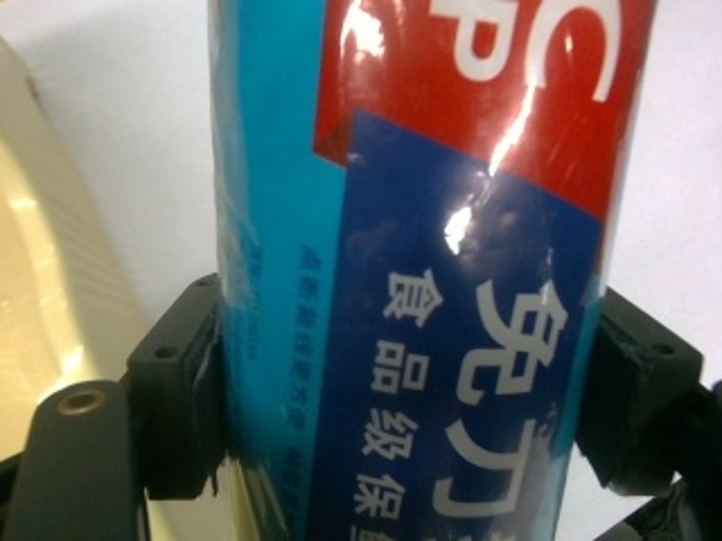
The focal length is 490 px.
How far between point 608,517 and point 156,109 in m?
0.405

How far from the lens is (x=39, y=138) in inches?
10.97

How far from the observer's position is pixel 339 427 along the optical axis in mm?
63

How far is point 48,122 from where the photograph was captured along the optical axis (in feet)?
0.997

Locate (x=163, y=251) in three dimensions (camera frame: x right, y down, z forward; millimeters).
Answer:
(-126, -12, 306)

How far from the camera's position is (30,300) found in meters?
0.288

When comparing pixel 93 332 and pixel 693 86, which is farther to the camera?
pixel 693 86

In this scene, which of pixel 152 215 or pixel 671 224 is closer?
pixel 152 215

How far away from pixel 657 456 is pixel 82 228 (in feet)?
0.911

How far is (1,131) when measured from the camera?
0.173 m

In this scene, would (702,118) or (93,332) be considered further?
(702,118)

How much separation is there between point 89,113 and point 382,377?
32.7 centimetres

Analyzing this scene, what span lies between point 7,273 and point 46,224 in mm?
158

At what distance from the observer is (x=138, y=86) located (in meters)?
0.317

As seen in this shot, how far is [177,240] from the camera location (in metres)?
0.309

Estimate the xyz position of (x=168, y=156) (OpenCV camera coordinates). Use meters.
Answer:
(-0.126, -0.074, 0.314)

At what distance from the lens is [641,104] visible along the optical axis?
37.5 centimetres

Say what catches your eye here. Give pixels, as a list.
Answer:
- tube (429,280)
